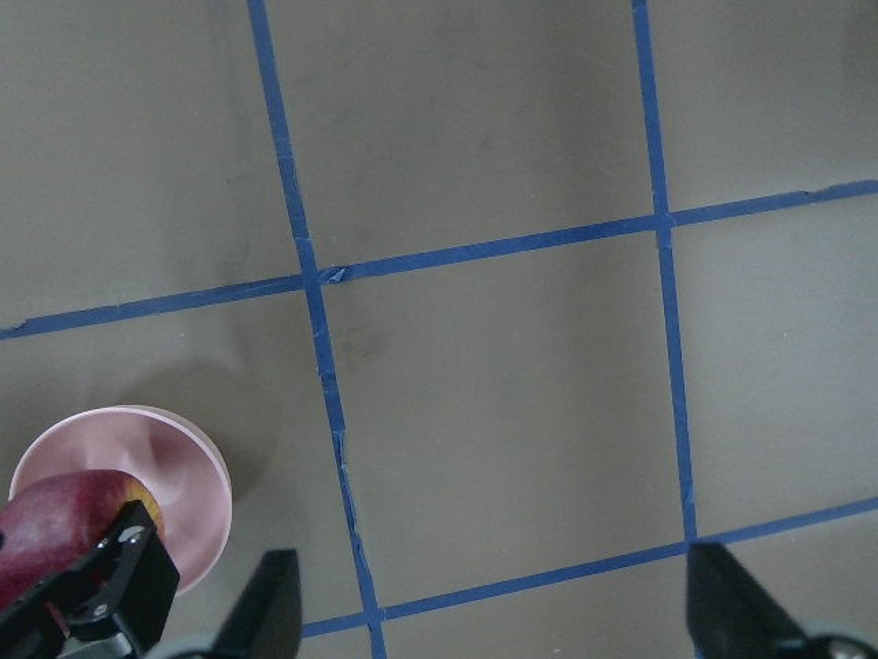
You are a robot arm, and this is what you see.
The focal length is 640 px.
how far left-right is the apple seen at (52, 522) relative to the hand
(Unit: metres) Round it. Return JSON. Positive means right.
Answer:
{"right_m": -0.19}
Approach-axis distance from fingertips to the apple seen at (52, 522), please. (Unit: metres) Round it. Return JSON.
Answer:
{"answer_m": 0.12}
